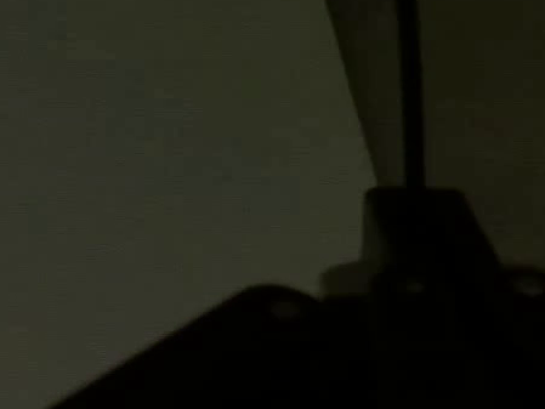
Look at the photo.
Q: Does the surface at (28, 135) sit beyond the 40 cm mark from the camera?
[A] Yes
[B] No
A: B
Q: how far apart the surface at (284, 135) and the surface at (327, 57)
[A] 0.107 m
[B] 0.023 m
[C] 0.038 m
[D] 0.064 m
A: B
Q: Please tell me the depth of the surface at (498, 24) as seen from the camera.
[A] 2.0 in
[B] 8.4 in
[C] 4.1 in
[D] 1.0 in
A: B
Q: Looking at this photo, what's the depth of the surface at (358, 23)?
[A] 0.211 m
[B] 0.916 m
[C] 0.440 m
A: A
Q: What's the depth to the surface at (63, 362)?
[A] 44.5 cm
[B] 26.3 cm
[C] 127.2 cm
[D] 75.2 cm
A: B
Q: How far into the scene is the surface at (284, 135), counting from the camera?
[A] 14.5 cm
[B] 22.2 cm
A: B
